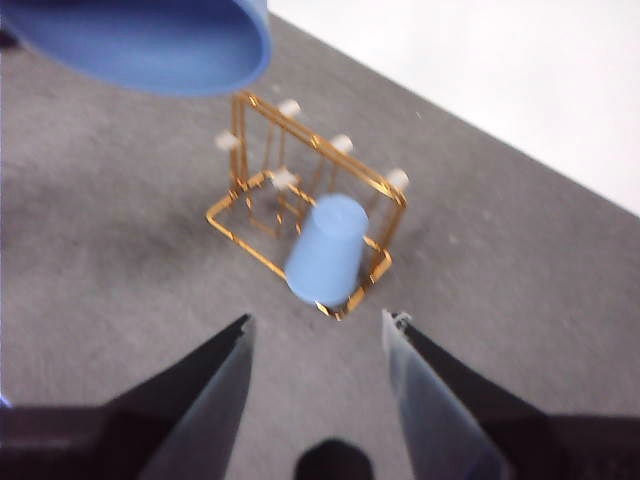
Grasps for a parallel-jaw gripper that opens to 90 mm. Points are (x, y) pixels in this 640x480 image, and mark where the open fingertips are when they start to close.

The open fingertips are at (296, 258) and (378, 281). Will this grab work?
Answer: No

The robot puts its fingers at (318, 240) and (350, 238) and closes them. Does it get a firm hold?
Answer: No

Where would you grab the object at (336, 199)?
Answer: [[293, 229], [371, 252]]

